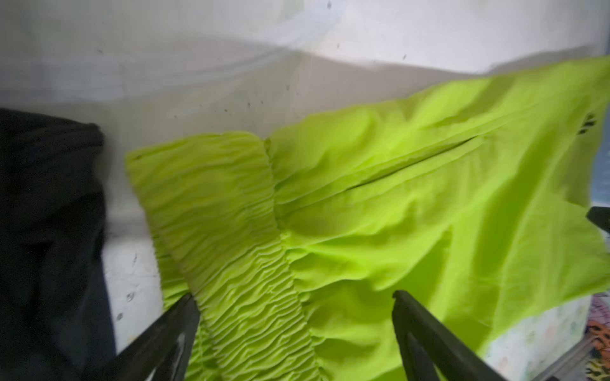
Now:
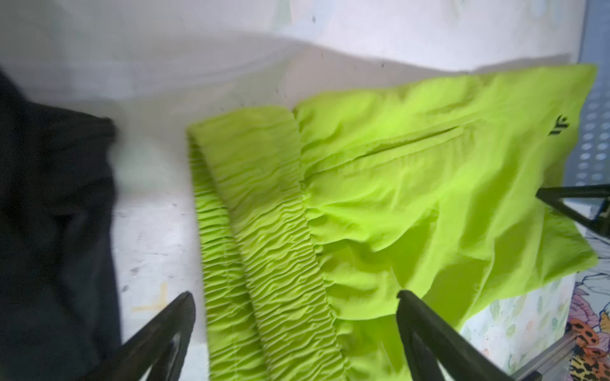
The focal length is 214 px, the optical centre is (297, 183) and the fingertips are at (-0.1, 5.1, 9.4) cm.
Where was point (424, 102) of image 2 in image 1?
[434, 112]
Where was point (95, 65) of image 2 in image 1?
[77, 64]
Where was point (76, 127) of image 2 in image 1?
[50, 138]
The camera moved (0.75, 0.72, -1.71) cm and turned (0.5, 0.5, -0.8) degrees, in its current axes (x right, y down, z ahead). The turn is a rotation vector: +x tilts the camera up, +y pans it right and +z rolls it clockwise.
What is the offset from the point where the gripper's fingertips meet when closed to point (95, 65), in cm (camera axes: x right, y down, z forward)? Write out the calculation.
Same point in image 1: (77, 64)
Lens distortion: small
Corrected for the turn = (77, 64) rotated by (-0.5, -0.5, 0.8) degrees = (76, 62)
Disparity in x = 76 − 95 = -19 px
Pixels from centre = 76 − 297 = -221 px
Depth = (focal length × move right − pixels from centre × move ahead) ÷ disparity = (214 × 0.75 − (-221) × (-1.71)) ÷ (-19) = (160.5 − 377.91) ÷ (-19) = -217.41 ÷ (-19) = 11.4 cm
Right of the camera ≈ -10.7 cm
Down from the camera ≈ -5.9 cm
From the fingertips = (right, down, depth) − fingertips = (-10.7, -5.9, 11.4) − (-0.1, 5.1, 9.4) = (-10.6, -11.0, 2.0) cm
Between the fingers? no
